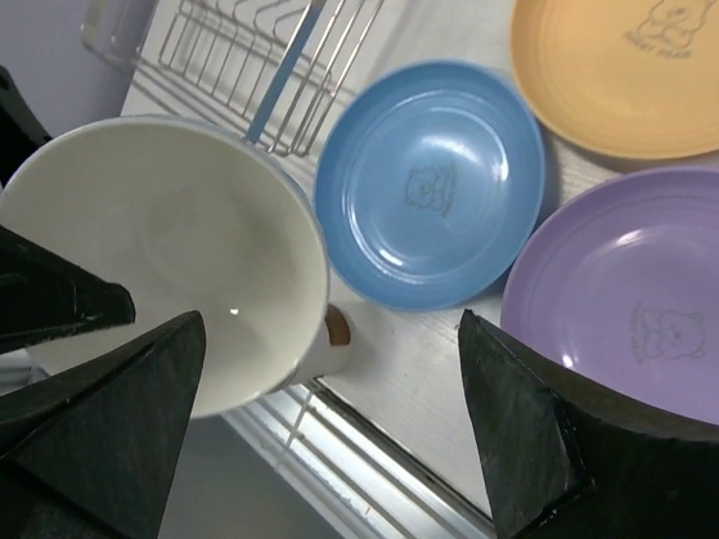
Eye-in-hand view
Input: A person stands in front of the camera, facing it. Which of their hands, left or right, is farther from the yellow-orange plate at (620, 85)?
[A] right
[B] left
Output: [A]
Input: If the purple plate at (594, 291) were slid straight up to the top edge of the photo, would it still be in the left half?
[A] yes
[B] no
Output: [B]
